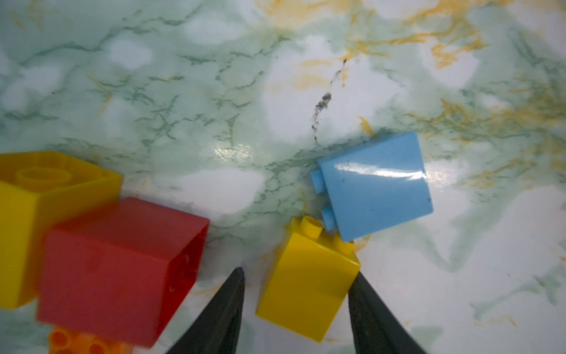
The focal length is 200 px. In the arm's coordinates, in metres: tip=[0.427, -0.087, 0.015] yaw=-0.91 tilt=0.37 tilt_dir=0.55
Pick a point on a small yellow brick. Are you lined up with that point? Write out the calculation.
Small yellow brick: pixel (305, 285)
Going straight down, the gripper lands at: (292, 278)
Error right in the image: about 0.005 m
Error up in the image: about 0.008 m (as if seen from straight overhead; perspective puts the point's pixel below the landing spot)
Image right, in the arm's axes = (cos(yaw), sin(yaw)) = (cos(-0.91), sin(-0.91)) = (0.614, -0.790)
Image up, in the arm's axes = (-sin(yaw), cos(yaw)) = (0.790, 0.614)
Move = error right * image right + error up * image up = 0.005 * (0.614, -0.790) + 0.008 * (0.790, 0.614) = (0.009, 0.001) m
Target = tip + move = (0.427, -0.087) + (0.009, 0.001) = (0.436, -0.086) m
Length of the move = sqrt(0.009^2 + 0.001^2) = 0.009 m
Lined up (within 0.02 m)? 0.009 < 0.02, so yes
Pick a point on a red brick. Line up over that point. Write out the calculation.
Red brick: pixel (120, 266)
Going straight down, the gripper lands at: (292, 278)
Error right in the image: about -0.058 m
Error up in the image: about 0.023 m
Image right, in the arm's axes = (cos(yaw), sin(yaw)) = (cos(-0.91), sin(-0.91)) = (0.614, -0.790)
Image up, in the arm's axes = (-sin(yaw), cos(yaw)) = (0.790, 0.614)
Move = error right * image right + error up * image up = -0.058 * (0.614, -0.790) + 0.023 * (0.790, 0.614) = (-0.017, 0.060) m
Target = tip + move = (0.427, -0.087) + (-0.017, 0.060) = (0.410, -0.027) m
Length of the move = sqrt((-0.017)^2 + 0.060^2) = 0.062 m
Lined up before the move (within 0.02 m)? 0.062 >= 0.02, so no
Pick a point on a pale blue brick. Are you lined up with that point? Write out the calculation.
Pale blue brick: pixel (373, 186)
Going straight down, the gripper lands at: (292, 278)
Error right in the image: about 0.031 m
Error up in the image: about 0.044 m
Image right, in the arm's axes = (cos(yaw), sin(yaw)) = (cos(-0.91), sin(-0.91)) = (0.614, -0.790)
Image up, in the arm's axes = (-sin(yaw), cos(yaw)) = (0.790, 0.614)
Move = error right * image right + error up * image up = 0.031 * (0.614, -0.790) + 0.044 * (0.790, 0.614) = (0.054, 0.003) m
Target = tip + move = (0.427, -0.087) + (0.054, 0.003) = (0.481, -0.084) m
Length of the move = sqrt(0.054^2 + 0.003^2) = 0.054 m
Lined up (within 0.02 m)? 0.054 >= 0.02, so no
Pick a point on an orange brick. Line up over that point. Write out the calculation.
Orange brick: pixel (77, 342)
Going straight down, the gripper lands at: (292, 278)
Error right in the image: about -0.096 m
Error up in the image: about -0.022 m
Image right, in the arm's axes = (cos(yaw), sin(yaw)) = (cos(-0.91), sin(-0.91)) = (0.614, -0.790)
Image up, in the arm's axes = (-sin(yaw), cos(yaw)) = (0.790, 0.614)
Move = error right * image right + error up * image up = -0.096 * (0.614, -0.790) + (-0.022) * (0.790, 0.614) = (-0.076, 0.062) m
Target = tip + move = (0.427, -0.087) + (-0.076, 0.062) = (0.351, -0.025) m
Length of the move = sqrt((-0.076)^2 + 0.062^2) = 0.098 m
Lined up before the move (within 0.02 m)? 0.098 >= 0.02, so no
